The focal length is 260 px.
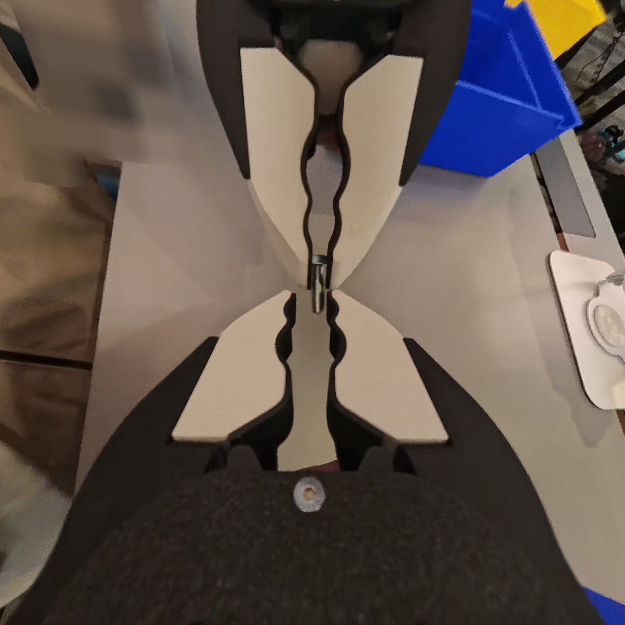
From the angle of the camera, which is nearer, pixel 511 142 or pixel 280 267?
pixel 280 267

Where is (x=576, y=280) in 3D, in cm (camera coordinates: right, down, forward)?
(39.3, -4.8, 39.1)

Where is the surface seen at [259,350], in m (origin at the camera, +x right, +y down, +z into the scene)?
(-0.018, 0.013, 0.089)

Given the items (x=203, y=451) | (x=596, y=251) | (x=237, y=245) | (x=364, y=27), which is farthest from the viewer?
(x=596, y=251)

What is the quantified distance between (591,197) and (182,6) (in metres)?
0.702

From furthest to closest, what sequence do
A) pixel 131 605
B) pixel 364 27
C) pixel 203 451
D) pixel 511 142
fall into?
pixel 511 142, pixel 364 27, pixel 203 451, pixel 131 605

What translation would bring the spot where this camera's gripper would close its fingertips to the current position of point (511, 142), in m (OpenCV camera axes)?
(0.245, -0.200, 0.179)

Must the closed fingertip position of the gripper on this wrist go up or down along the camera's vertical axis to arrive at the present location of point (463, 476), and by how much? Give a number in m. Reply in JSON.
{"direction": "down", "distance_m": 0.044}

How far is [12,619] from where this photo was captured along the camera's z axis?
39 millimetres

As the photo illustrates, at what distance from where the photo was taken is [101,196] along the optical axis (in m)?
0.272

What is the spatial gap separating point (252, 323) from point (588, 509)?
16.97 inches

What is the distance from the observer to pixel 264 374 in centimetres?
7.9

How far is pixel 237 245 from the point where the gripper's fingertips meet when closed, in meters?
0.126

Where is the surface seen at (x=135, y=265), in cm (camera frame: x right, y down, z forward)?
(-13.8, -3.7, 20.5)

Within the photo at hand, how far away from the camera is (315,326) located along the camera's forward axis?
24.1 centimetres

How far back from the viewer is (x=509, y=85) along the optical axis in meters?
0.368

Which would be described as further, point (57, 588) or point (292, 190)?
point (292, 190)

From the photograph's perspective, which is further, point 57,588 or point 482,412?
point 482,412

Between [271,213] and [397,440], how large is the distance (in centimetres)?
9.6

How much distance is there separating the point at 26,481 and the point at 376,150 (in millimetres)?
323

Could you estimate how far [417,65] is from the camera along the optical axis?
9.3cm

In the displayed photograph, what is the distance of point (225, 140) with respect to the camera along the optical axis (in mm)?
262

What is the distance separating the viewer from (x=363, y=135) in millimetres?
101

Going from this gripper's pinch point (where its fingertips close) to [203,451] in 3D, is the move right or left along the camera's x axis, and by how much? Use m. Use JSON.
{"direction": "left", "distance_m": 0.024}

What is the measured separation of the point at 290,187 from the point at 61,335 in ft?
0.825

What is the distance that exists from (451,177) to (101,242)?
437 millimetres

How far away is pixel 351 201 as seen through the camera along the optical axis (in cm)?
11.1
